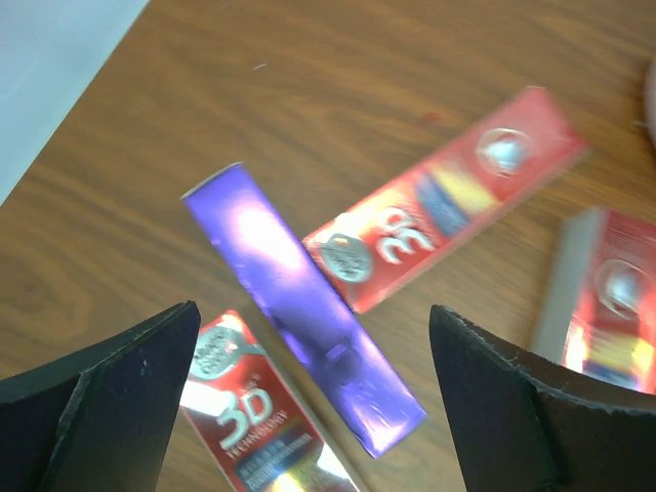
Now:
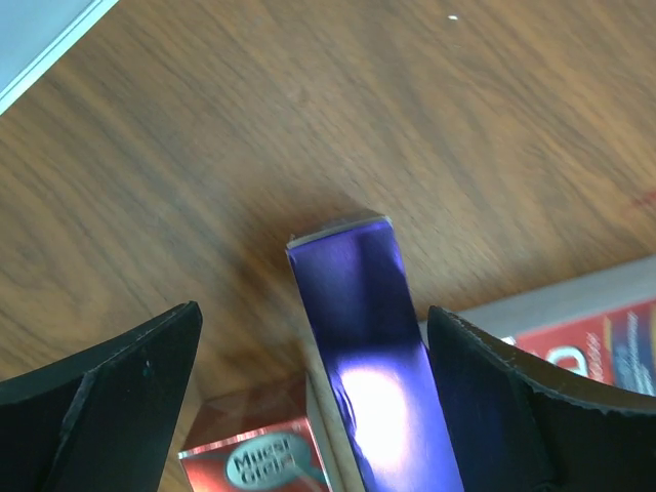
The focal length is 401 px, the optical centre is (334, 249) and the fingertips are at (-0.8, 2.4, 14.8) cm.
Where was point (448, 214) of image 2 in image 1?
[299, 171]
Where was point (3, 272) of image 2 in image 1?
[15, 305]
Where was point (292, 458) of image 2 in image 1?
[232, 343]
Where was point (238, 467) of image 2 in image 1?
[198, 362]
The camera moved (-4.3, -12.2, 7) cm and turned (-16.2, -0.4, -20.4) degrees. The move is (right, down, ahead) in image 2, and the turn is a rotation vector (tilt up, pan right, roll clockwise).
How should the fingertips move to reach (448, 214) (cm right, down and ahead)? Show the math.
Same point in image 1: (299, 171)
Lens distortion: small
Without the rotation = (299, 171) rotated by (16.2, 0.4, 20.4) degrees = (352, 37)
Shift in y = 37 − 214 = -177 px
Pixels from centre = 37 − 249 = -212 px
Depth = (focal length × move down − pixels from centre × move ahead) ÷ shift = (401 × (-12.2) − (-212) × 7) ÷ (-177) = (-4892.2 − (-1484)) ÷ (-177) = -3408.2 ÷ (-177) = 19.3 cm
Right of the camera = (x − centre x) × depth ÷ focal length = (448 − 334) × 19.3 ÷ 401 = 5.5 cm
Down from the camera = (y − centre y) × depth ÷ focal length = (214 − 249) × 19.3 ÷ 401 = -1.7 cm
From the fingertips = (right, down, depth) − fingertips = (5.5, -1.7, 19.3) − (-0.8, 2.4, 14.8) = (6.3, -4.1, 4.5) cm
Between the fingers? no
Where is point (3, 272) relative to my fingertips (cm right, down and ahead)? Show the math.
Same point in image 1: (15, 305)
Lens distortion: small
Without the rotation = (15, 305) rotated by (16.2, 0.4, 20.4) degrees = (27, 74)
Shift in y = 74 − 272 = -198 px
Pixels from centre = 74 − 249 = -175 px
Depth = (focal length × move down − pixels from centre × move ahead) ÷ shift = (401 × (-12.2) − (-175) × 7) ÷ (-198) = (-4892.2 − (-1225)) ÷ (-198) = -3667.2 ÷ (-198) = 18.5 cm
Right of the camera ≈ -15.5 cm
Down from the camera ≈ 1.1 cm
From the fingertips = (right, down, depth) − fingertips = (-15.5, 1.1, 18.5) − (-0.8, 2.4, 14.8) = (-14.7, -1.3, 3.7) cm
Between the fingers? no
